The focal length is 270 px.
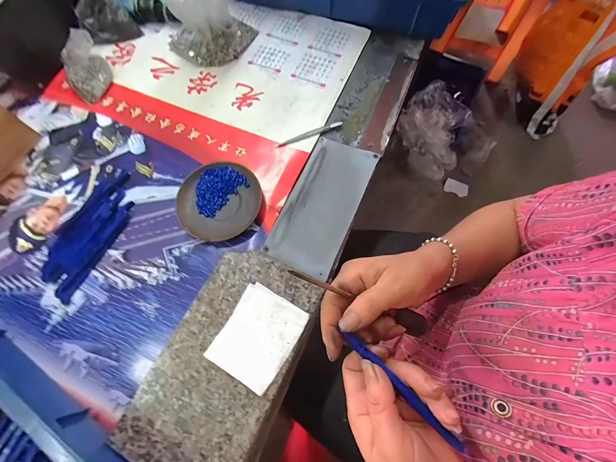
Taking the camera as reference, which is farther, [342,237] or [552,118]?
[552,118]

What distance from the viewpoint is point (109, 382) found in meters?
0.317

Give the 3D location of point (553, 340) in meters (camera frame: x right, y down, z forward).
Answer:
(0.204, 0.091, 0.227)

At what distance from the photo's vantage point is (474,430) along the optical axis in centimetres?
24.3

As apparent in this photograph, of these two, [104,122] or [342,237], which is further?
[104,122]

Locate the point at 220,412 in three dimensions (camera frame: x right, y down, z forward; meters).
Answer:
(-0.091, 0.189, 0.284)

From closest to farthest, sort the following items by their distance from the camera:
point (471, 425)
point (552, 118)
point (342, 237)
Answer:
point (471, 425) < point (342, 237) < point (552, 118)

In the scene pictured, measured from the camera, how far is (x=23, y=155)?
1.362ft

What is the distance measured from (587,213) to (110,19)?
71.9cm

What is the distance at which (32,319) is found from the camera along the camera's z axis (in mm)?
342

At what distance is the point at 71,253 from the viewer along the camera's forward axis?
36.4 centimetres

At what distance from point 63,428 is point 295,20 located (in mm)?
656

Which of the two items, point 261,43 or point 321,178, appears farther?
point 261,43

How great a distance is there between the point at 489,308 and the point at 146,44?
66.2 centimetres

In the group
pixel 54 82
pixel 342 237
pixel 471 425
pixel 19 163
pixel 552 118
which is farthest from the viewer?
pixel 552 118

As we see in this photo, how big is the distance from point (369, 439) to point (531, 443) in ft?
0.422

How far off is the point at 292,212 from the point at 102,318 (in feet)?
0.896

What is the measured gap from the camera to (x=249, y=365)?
294 millimetres

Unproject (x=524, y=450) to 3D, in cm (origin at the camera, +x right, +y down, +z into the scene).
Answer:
(16.9, 17.1, 21.4)

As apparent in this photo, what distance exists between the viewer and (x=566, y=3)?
919 millimetres

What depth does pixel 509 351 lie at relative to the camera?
0.249m

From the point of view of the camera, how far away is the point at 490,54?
129.2 cm

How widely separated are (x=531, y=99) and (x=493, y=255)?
3.883 ft
